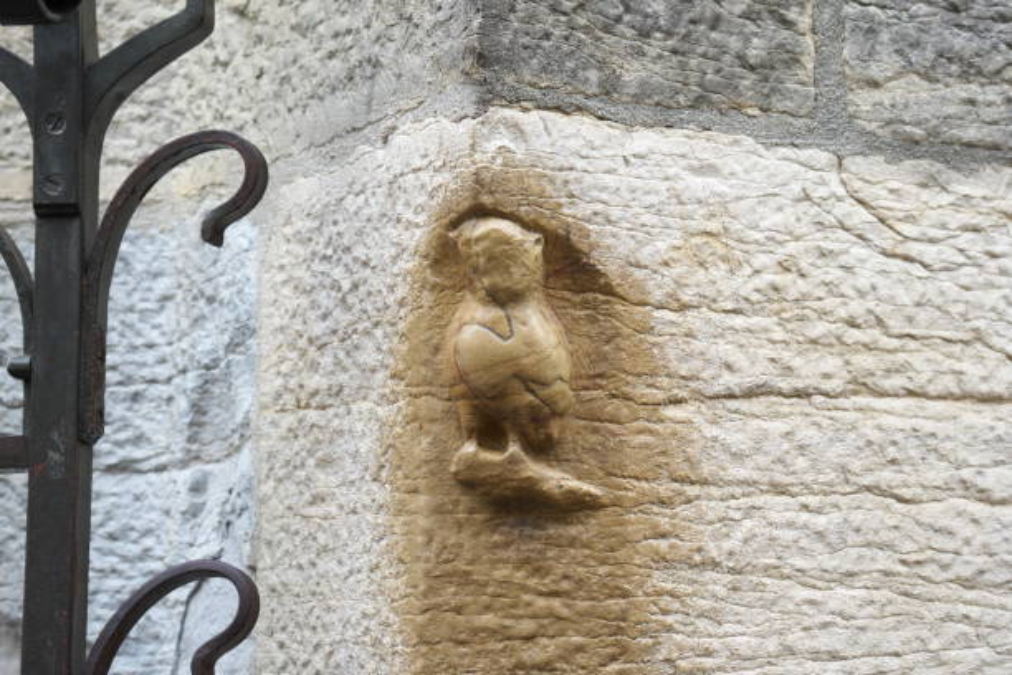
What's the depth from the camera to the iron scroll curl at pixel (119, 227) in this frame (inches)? ~75in.
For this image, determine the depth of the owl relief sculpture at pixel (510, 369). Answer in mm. ~2003mm.
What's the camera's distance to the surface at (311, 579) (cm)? ~219cm.
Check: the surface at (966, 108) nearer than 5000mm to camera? Yes.
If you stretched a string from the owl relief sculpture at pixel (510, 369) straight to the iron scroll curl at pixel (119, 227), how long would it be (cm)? ~38cm.
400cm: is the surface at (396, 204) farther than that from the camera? No.
